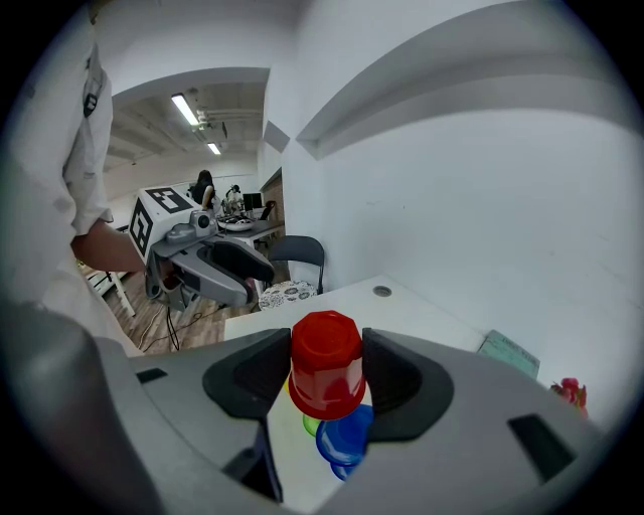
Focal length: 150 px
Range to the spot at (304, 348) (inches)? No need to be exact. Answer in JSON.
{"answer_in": 3}
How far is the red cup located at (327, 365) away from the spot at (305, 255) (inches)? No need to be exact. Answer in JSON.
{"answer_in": 39}
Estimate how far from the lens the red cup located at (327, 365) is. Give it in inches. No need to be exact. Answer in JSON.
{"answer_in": 3}
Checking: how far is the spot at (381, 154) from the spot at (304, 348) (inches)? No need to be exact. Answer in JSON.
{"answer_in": 26}
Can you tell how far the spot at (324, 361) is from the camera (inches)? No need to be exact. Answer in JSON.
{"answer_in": 3}
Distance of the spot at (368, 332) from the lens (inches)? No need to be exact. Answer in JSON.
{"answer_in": 4}
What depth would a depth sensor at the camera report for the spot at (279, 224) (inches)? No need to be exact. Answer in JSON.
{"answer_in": 71}
